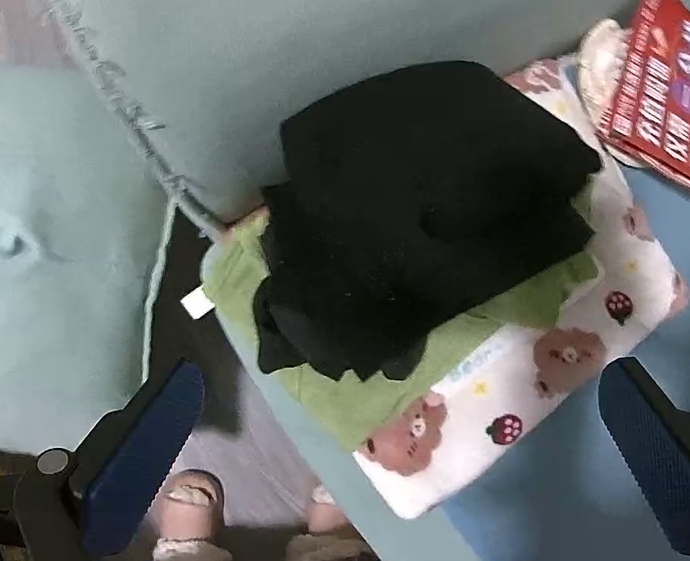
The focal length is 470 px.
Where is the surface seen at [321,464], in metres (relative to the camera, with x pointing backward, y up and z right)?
(-0.411, -0.171, -0.025)

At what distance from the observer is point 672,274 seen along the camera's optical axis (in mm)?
387

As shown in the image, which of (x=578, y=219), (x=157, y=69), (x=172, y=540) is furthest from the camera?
(x=172, y=540)

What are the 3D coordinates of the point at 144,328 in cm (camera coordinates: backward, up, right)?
(-47.1, -5.6, -21.6)

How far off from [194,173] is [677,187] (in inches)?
18.92

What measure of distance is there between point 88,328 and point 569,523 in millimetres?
523

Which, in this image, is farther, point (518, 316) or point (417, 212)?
point (518, 316)

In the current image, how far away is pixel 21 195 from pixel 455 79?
17.28 inches

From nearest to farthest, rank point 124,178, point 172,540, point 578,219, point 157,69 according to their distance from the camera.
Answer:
1. point 157,69
2. point 578,219
3. point 124,178
4. point 172,540

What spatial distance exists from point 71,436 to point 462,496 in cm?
40.0

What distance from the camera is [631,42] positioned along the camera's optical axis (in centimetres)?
33.9

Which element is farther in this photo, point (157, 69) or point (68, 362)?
point (68, 362)

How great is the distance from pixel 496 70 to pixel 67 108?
0.460 meters

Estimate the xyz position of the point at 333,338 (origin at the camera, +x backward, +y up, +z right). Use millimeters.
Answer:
(-284, -36, -7)

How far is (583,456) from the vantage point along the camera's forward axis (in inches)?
15.54

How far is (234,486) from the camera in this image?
2.509 feet

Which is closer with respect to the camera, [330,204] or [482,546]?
[330,204]

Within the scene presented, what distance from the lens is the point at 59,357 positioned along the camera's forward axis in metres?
0.412

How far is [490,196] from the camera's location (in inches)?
9.89

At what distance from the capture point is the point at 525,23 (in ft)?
1.000

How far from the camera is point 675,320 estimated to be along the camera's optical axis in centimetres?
40.9

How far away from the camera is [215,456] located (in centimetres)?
76.4

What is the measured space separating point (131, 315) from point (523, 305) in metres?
0.384
